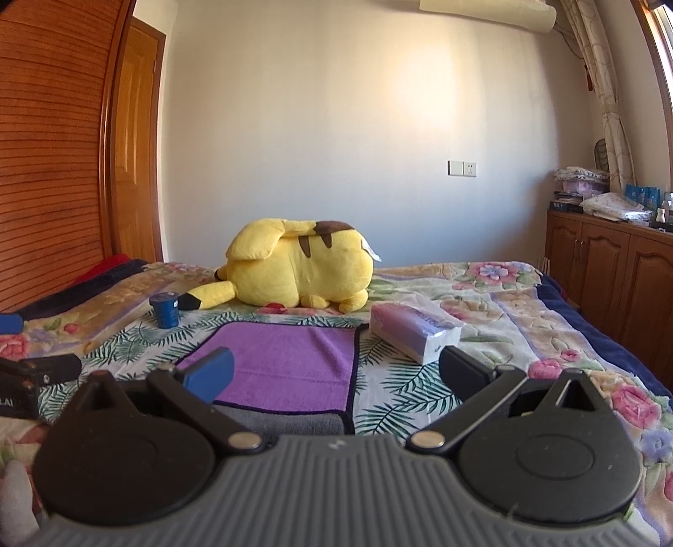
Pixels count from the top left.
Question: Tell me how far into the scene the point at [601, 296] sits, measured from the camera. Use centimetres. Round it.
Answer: 105 cm

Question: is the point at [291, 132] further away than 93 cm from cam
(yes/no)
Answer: yes

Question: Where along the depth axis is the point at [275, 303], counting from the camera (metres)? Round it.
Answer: 0.76 m

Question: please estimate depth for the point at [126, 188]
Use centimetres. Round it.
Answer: 149 cm

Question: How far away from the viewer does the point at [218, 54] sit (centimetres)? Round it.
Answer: 154 cm

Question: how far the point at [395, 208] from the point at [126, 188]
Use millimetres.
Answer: 1605 mm

